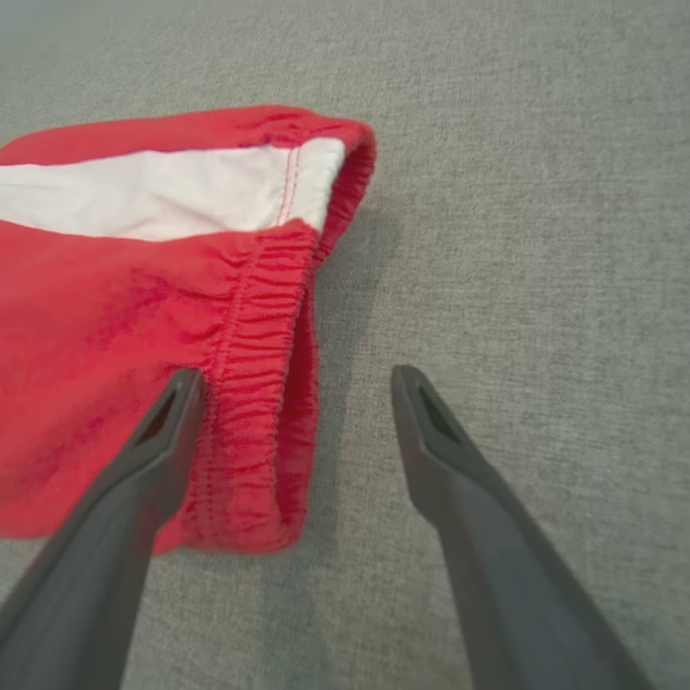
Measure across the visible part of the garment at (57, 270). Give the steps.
Physical size ≈ 15.4 cm
Opposite edges: (5, 538), (86, 124)
Size in pixels = √((86 - 5)² + (538 - 124)²) = 422 px
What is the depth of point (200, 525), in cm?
11.3
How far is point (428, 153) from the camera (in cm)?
15.4
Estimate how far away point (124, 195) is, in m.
0.158
